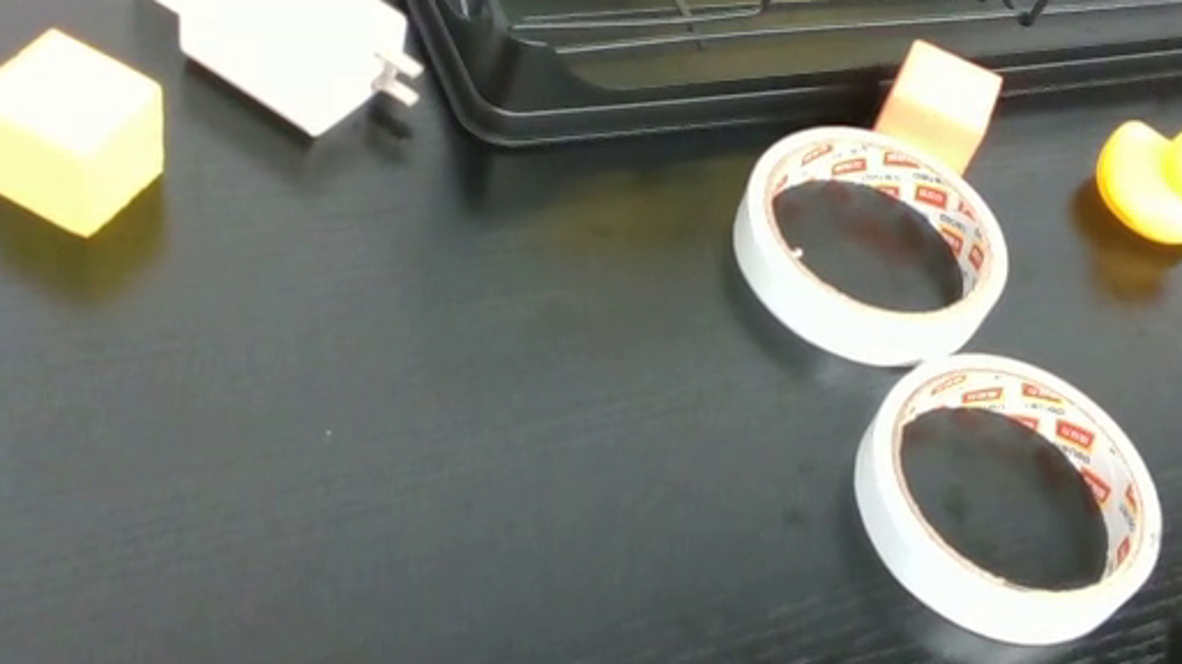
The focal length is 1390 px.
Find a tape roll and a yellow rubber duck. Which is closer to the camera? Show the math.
Tape roll: pixel (980, 600), depth ≈ 39.5 cm
Yellow rubber duck: pixel (1169, 185), depth ≈ 53.1 cm
Comparison: 39.5 < 53.1
Closer: tape roll
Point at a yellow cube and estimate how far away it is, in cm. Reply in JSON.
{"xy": [79, 114], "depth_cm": 39.5}
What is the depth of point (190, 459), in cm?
37.2
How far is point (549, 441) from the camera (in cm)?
40.7
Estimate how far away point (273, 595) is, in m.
0.35
